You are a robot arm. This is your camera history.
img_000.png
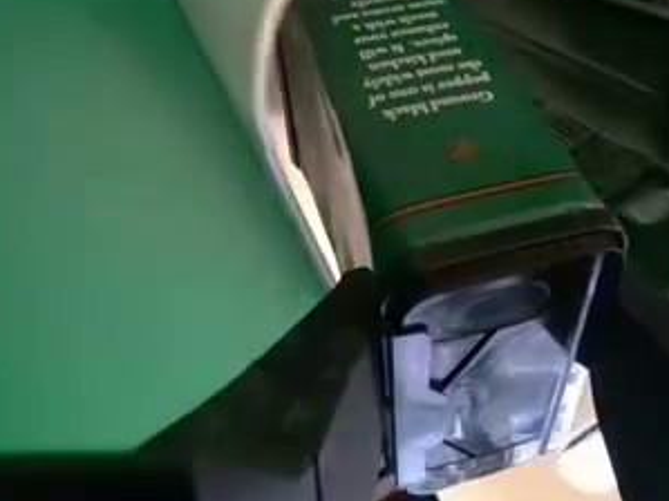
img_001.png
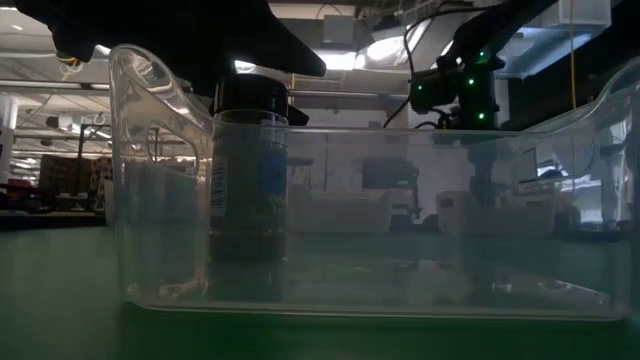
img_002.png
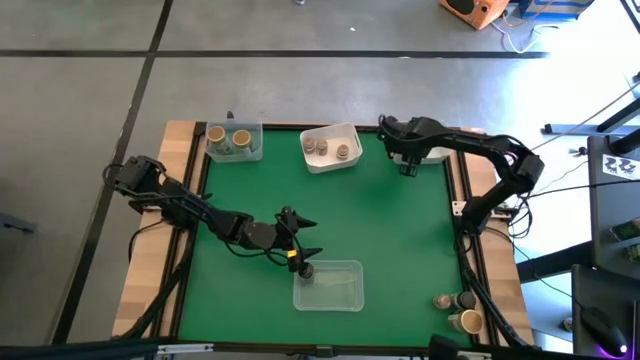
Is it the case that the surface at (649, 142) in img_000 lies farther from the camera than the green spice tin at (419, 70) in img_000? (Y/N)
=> Y
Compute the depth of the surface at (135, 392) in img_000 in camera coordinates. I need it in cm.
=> 21.1 cm
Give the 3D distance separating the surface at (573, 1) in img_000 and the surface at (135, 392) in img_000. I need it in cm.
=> 15.3 cm
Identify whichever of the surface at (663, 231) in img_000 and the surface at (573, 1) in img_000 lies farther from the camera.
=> the surface at (663, 231) in img_000
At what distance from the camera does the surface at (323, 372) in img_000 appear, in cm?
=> 7.6 cm
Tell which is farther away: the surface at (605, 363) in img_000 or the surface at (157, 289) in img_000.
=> the surface at (157, 289) in img_000
